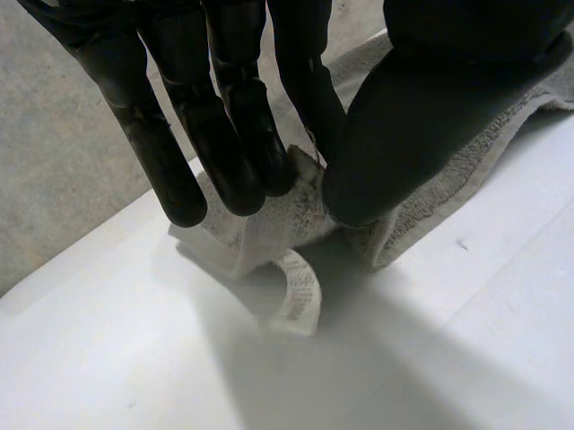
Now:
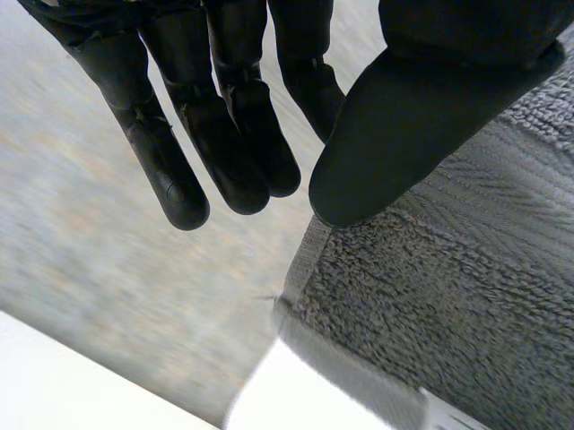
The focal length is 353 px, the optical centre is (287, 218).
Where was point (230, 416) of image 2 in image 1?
[9, 293]
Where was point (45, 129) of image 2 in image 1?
out of view
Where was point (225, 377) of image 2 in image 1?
[17, 249]
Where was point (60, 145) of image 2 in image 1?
out of view
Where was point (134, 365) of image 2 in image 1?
out of view
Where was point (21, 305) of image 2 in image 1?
out of view
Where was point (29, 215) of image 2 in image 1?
out of view
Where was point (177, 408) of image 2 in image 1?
out of view
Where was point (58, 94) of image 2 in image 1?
out of view
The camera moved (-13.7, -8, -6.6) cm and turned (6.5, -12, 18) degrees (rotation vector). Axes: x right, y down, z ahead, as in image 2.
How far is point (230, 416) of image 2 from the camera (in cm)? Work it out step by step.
Same point in image 1: (9, 293)
Lens distortion: small
With the camera's turn undone = (9, 293) rotated by (-6.5, 12, -18) degrees = (142, 390)
Shift in x = 142 - 230 = -88 px
Pixels from centre = 142 - 287 = -145 px
Depth = (focal length × move right - pixels from centre × move ahead) / shift = (353 × (-13.7) - (-145) × (-6.6)) / (-88) = (-4836.1 - 957) / (-88) = -5793.1 / (-88) = 65.8 cm
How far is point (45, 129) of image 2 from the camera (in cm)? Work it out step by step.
Same point in image 1: out of view, so can't triangulate
Estimated depth ≈ 55.7 cm
